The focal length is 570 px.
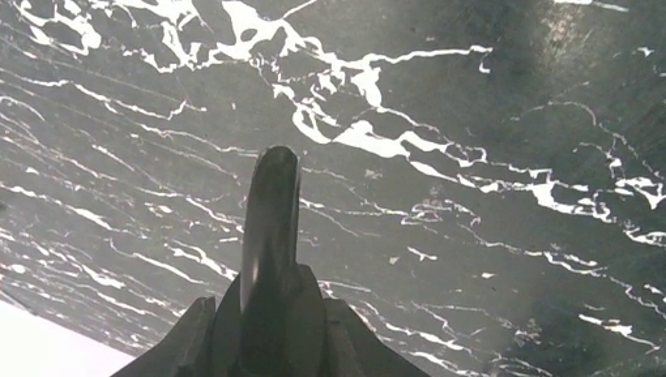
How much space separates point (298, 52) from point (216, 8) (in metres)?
0.035

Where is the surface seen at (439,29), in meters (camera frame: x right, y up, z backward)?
(0.034, 0.052, -0.194)

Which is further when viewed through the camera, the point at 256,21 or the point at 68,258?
the point at 68,258

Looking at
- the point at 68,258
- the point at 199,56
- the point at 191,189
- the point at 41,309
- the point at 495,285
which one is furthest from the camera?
the point at 41,309

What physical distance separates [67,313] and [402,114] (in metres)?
0.582

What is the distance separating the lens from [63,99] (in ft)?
0.963

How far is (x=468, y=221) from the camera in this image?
0.878ft

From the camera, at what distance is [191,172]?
0.311m

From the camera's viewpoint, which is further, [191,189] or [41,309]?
[41,309]

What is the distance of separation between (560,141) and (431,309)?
0.535 ft

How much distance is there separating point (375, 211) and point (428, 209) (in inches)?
1.11

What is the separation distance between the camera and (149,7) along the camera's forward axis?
0.738 feet

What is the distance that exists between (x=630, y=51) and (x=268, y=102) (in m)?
0.134

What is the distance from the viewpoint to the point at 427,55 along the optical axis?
8.00 inches

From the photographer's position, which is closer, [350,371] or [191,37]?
[350,371]

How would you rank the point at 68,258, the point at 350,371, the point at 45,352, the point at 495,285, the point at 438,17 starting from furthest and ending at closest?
the point at 45,352, the point at 68,258, the point at 495,285, the point at 438,17, the point at 350,371

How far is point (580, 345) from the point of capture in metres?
0.324

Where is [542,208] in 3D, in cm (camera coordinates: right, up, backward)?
(8.7, -0.9, -24.6)

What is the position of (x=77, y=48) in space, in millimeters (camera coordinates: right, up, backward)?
(-118, 65, -258)

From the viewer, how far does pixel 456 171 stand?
0.245 m

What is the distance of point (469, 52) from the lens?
198 millimetres

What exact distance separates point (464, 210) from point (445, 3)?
105 mm

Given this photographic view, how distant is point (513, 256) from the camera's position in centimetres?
27.8
